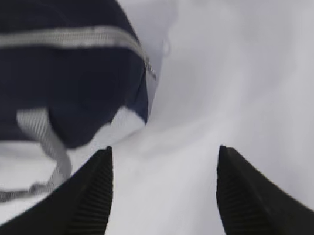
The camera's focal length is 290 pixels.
Give me the depth of the bag at 54,66. Use inches. No need to be exact. Write numbers in words.
Answer:
Seven inches.
depth check: the surface at 73,200 vs the surface at 141,216, which is farther
Answer:
The surface at 141,216.
Tell me if the surface at 193,53 is farther away than the surface at 249,179.
Answer:
Yes.
farther from camera: the surface at 309,140 or the surface at 98,199?
Answer:
The surface at 309,140.
Give the depth of the surface at 53,230 relative to the camera. Use inches. No need to be exact. Write numbers in words.
Answer:
Three inches.
In the actual world, the bag at 54,66 is how far from the surface at 193,53 (inches)? No need to be exact. Write numbers in words.
Answer:
Ten inches.
